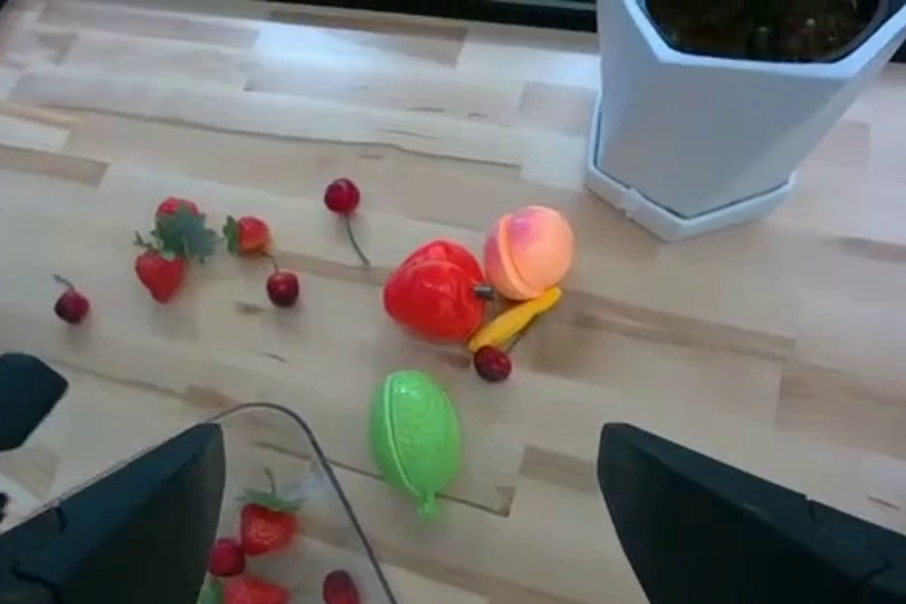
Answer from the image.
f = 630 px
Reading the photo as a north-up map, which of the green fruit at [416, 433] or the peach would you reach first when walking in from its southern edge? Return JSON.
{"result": "the green fruit"}
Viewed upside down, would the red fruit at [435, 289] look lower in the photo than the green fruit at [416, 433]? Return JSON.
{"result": "yes"}
